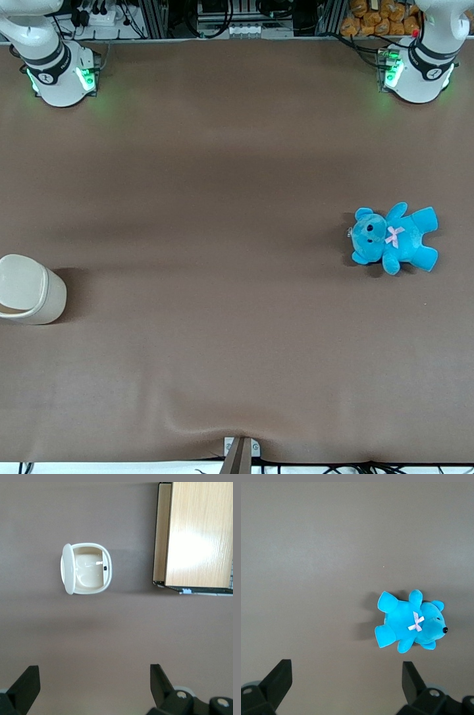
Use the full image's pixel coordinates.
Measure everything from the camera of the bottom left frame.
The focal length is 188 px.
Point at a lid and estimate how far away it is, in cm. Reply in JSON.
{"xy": [67, 568], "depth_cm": 46.8}
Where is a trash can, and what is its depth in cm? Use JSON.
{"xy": [88, 568], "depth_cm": 60.6}
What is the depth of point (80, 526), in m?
0.592
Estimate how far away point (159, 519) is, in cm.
56.7
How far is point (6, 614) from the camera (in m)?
0.644
